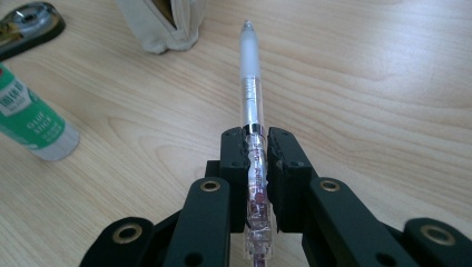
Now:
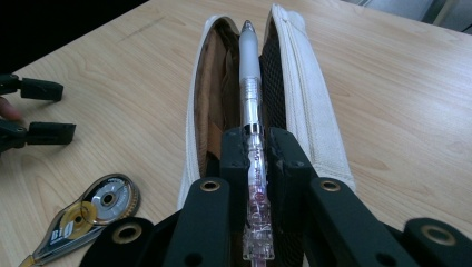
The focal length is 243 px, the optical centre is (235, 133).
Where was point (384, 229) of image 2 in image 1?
on the gripper
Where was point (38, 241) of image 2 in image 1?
out of view
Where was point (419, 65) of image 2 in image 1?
out of view
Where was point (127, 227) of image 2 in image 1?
on the gripper
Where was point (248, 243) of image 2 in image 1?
moved
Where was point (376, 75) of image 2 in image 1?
out of view
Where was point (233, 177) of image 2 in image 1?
on the gripper
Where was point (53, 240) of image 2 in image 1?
out of view
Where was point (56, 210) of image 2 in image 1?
out of view
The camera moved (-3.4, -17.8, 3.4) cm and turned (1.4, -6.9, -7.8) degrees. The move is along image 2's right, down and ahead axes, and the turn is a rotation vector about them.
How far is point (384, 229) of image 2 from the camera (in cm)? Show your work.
Same point in image 1: it moves with the camera, so can't triangulate
Depth by eye ≈ 5.3 cm
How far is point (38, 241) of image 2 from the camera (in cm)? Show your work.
Same point in image 1: out of view, so can't triangulate
Depth by eye ≈ 20.6 cm
